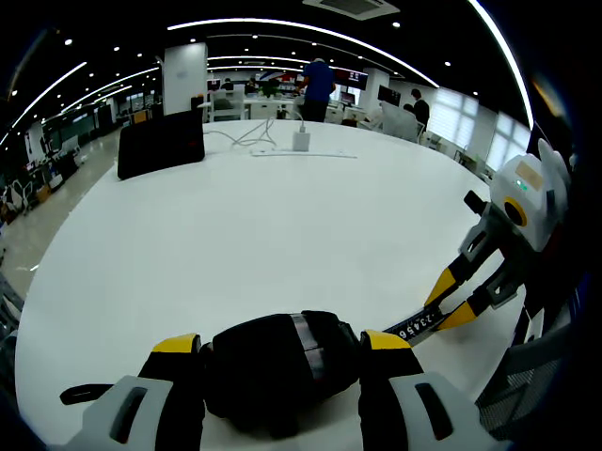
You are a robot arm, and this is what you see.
Question: How much distance separates the camera from the spot at pixel (344,184)? Give it in millimetres. Answer in a sentence.
Answer: The camera sees the spot at pixel (344,184) at a depth of 367 mm.

Question: If I'm looking through this camera, how far away is the spot at pixel (434,199)? Give it in millimetres. Answer in a sentence.
Answer: As far as I can tell, the spot at pixel (434,199) is 387 mm from the camera.

Question: Determine whether the spot at pixel (228,194) is positioned at a distance of less than 100 mm from the camera. Return a boolean.
Answer: false

Question: Is the spot at pixel (394,163) more in the foreground than the spot at pixel (216,181)? Return a boolean.
Answer: false

Question: how far the spot at pixel (283,298) from the spot at pixel (216,181)
Give it in millimetres. Answer in a sentence.
Answer: The spot at pixel (283,298) and the spot at pixel (216,181) are 254 mm apart.

